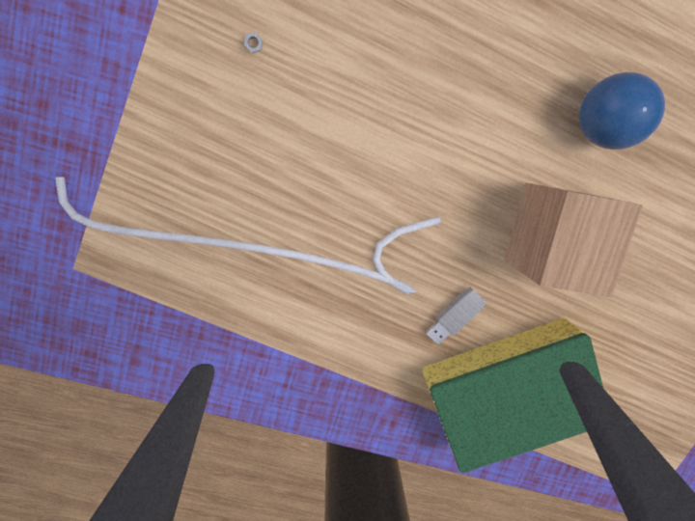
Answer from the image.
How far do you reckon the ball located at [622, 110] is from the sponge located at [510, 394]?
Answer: Around 180 mm.
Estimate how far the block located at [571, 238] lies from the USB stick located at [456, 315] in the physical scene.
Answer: Around 91 mm.
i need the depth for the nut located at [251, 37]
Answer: Around 265 mm.
